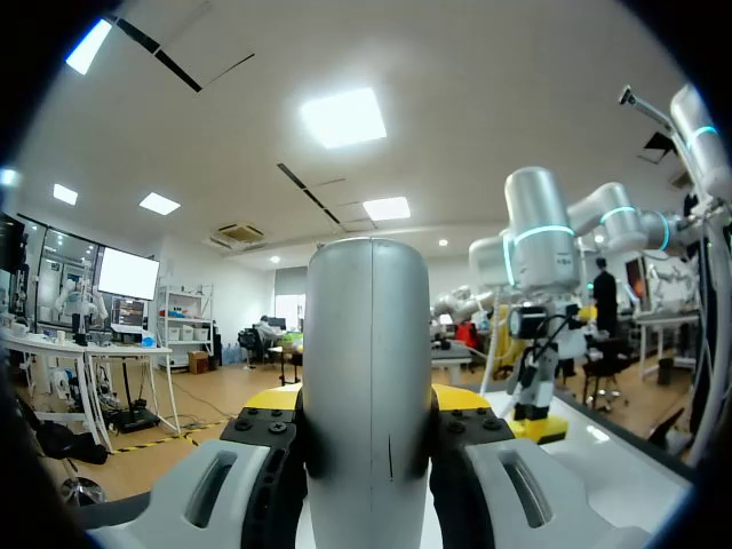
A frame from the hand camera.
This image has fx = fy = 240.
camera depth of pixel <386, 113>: 1.68 meters
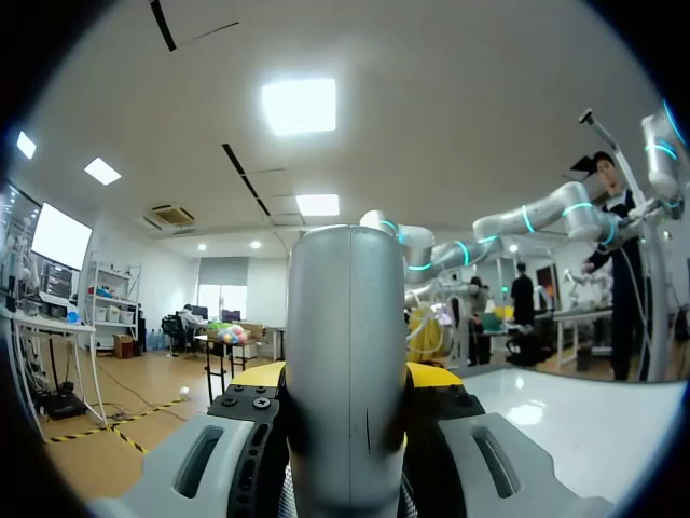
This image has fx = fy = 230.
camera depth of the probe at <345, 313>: 0.08 meters
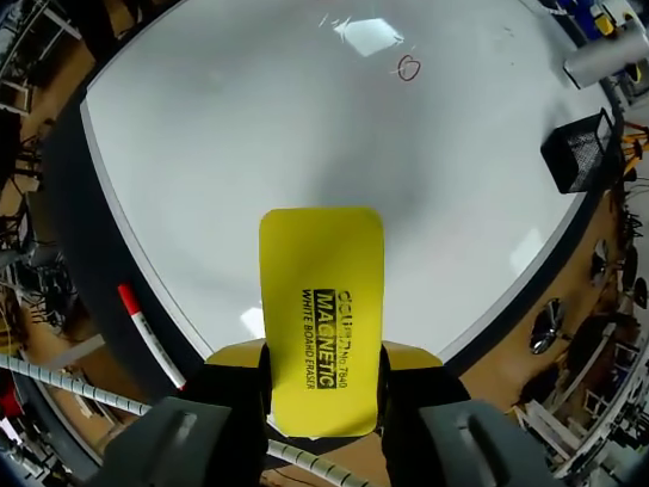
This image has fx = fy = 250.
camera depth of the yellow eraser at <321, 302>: 0.09 meters
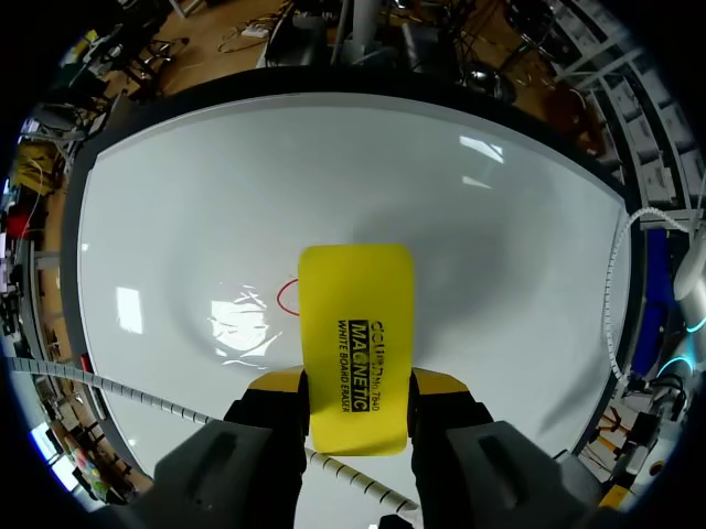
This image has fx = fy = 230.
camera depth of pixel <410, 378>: 0.09 meters
